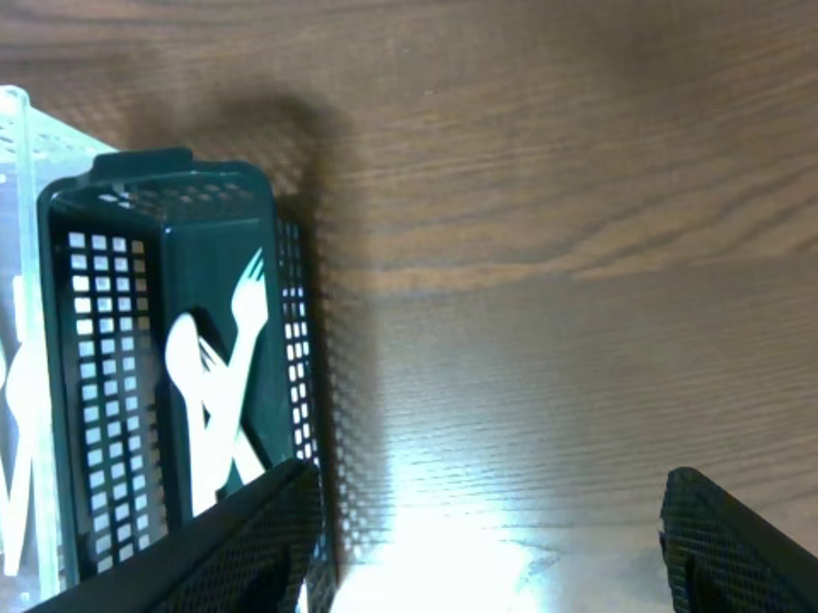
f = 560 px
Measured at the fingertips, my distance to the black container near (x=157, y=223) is 13.8 in.
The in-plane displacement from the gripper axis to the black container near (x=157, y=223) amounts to 8.5 in to the left and 1.2 in down.
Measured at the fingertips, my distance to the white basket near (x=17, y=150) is 13.2 in.
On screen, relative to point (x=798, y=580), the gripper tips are higher.
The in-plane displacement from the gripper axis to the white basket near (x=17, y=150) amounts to 9.8 in to the left and 1.0 in up.
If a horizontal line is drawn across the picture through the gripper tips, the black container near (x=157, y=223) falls above it.
